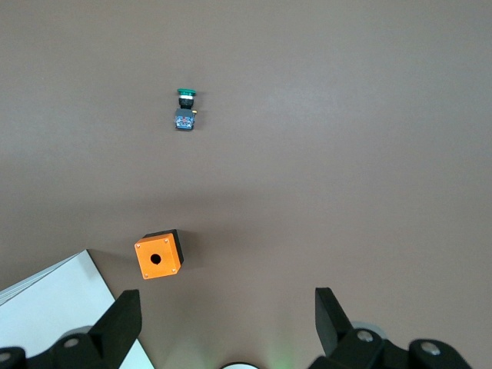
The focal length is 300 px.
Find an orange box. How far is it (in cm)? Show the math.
Position in the image: (159, 254)
Endpoints: (137, 259), (181, 249)
Size in the image = sqrt((181 - 137)^2 + (259 - 249)^2) = 45 px
Actual size: about 8.9 cm
Depth = focal length * actual size / size in the image = 300 * 8.9 / 45 = 59.3 cm
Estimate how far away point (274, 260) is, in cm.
66.0
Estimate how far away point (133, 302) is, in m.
0.14
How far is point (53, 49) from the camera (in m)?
0.60
